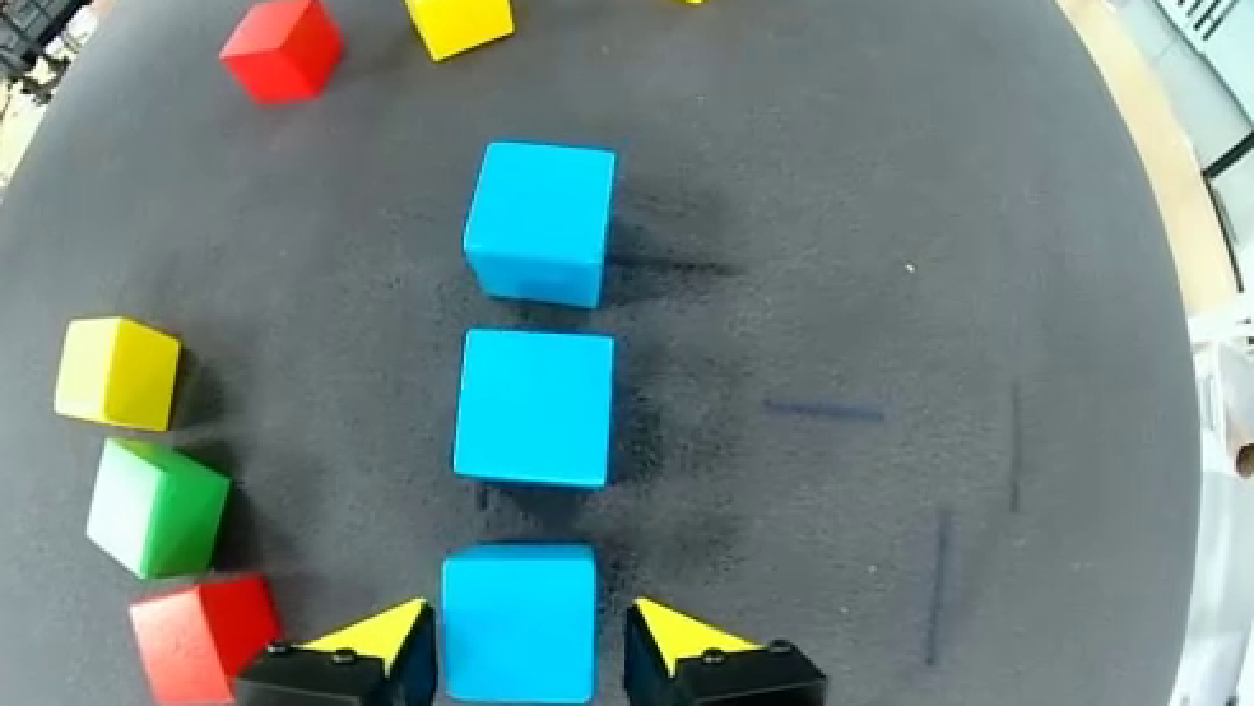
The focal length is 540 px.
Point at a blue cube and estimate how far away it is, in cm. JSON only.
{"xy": [541, 207], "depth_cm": 11.3}
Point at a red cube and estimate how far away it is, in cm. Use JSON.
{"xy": [281, 49], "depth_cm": 13.2}
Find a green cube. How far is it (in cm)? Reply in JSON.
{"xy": [156, 500], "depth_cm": 10.8}
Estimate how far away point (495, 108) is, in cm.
15.1
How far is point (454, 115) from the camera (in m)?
0.152
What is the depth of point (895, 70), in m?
0.146
